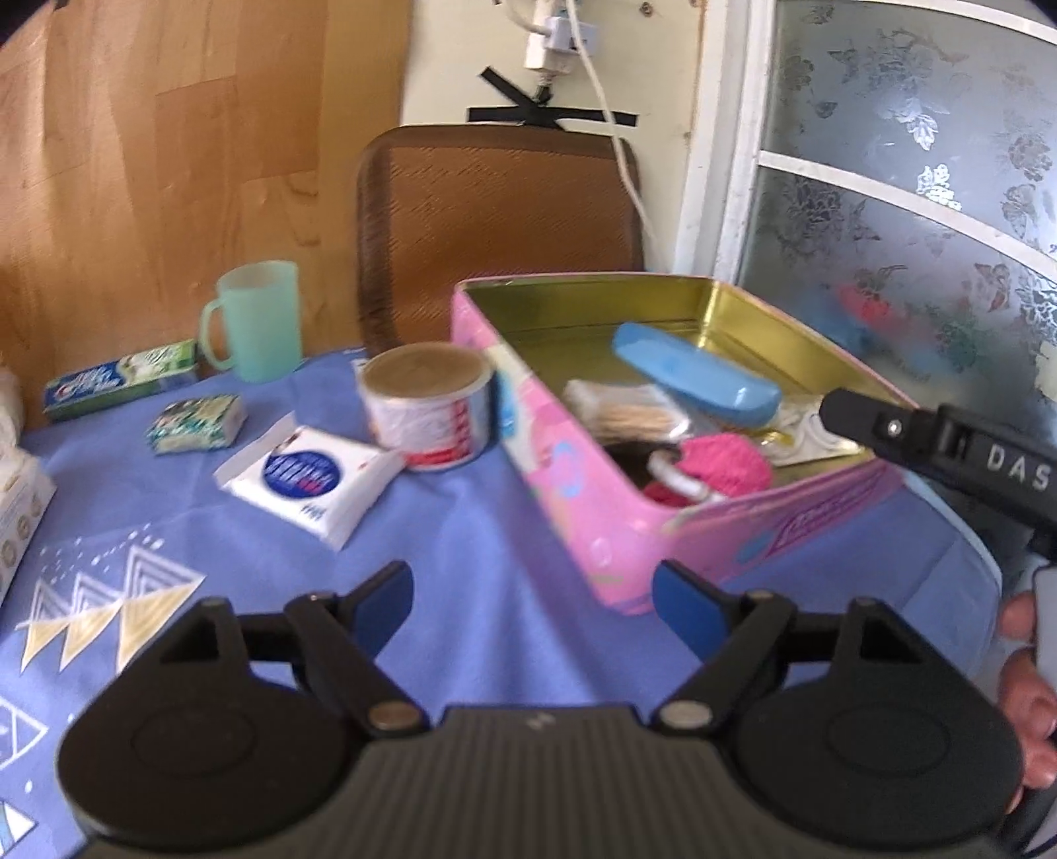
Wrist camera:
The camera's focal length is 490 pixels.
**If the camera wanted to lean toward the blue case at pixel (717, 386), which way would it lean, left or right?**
right

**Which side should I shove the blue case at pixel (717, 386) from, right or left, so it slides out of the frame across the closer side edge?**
left

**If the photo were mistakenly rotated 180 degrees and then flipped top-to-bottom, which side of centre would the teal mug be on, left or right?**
right

